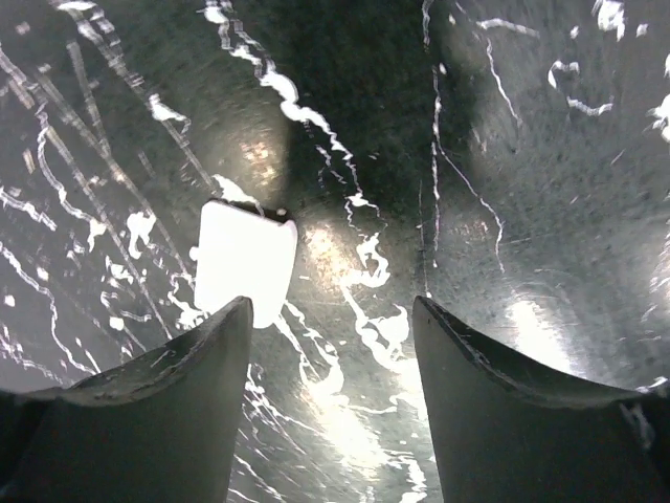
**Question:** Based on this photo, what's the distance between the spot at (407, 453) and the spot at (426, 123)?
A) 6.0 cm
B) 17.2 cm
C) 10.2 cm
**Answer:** B)

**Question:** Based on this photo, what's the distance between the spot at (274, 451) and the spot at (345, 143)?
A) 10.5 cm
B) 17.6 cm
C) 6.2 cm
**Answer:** B)

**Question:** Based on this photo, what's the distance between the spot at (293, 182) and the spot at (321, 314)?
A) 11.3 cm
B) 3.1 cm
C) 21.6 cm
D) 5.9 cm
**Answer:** D)

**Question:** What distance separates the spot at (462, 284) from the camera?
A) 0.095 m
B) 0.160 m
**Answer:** B)

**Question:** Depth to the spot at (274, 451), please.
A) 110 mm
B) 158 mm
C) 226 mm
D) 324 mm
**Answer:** C)

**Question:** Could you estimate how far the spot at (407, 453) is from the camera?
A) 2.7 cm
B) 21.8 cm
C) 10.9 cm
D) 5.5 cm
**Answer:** B)

